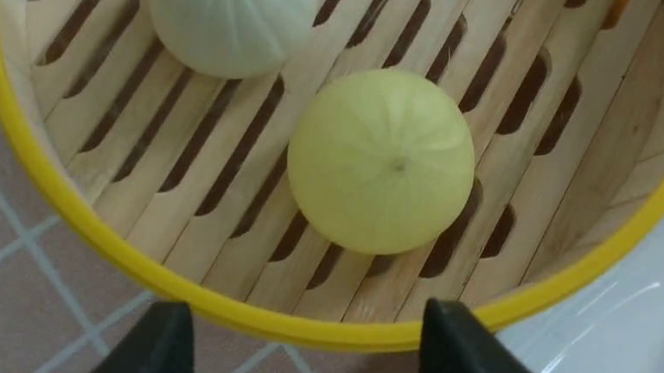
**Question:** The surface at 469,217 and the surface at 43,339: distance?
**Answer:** 14.6 centimetres

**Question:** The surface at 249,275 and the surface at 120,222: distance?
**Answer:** 4.3 centimetres

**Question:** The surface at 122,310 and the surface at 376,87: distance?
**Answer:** 11.6 centimetres

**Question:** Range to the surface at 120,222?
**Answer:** 23.7 centimetres

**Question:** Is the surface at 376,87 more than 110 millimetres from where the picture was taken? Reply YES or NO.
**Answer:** YES

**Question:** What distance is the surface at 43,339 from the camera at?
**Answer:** 25.7 centimetres

